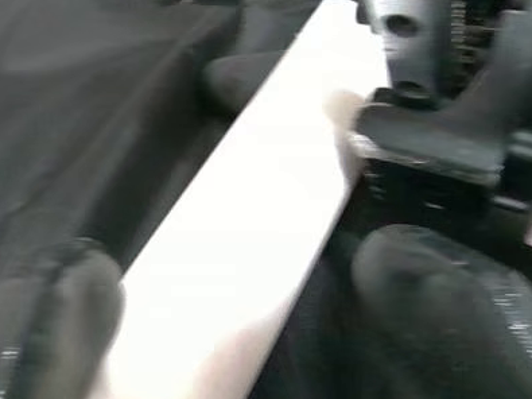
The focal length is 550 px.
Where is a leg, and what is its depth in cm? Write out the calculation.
Pixel: (233, 260)
Edges: (146, 245), (287, 317)
Span in the image = sqrt((287 - 146)**2 + (317 - 245)**2) = 158 px
Physical span ~ 3.6 cm
Distance from the camera = focal length * physical span / span in the image = 550 * 3.6 / 158 = 12.5 cm
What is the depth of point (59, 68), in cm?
22.2
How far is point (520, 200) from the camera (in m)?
0.11
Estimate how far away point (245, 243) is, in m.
0.12
